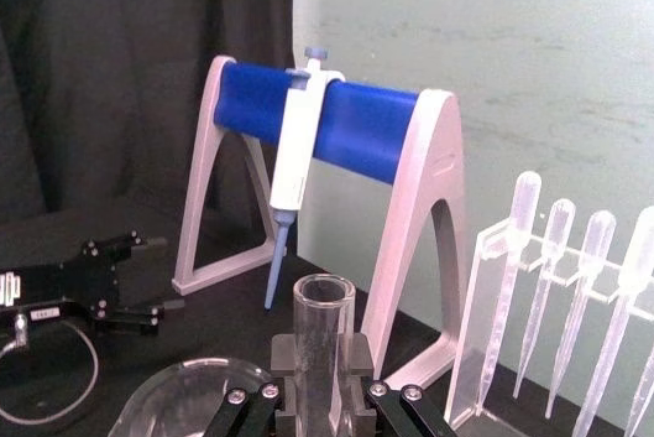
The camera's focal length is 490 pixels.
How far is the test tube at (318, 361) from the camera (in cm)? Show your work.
True span ≈ 1.5 cm
Edges: (296, 361), (349, 361)
Span in the image = 349 - 296 = 53 px
Depth = focal length * true span / span in the image = 490 * 1.5 / 53 = 13.9 cm
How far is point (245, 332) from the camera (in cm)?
53.4
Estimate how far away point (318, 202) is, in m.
1.058
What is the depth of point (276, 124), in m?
0.467
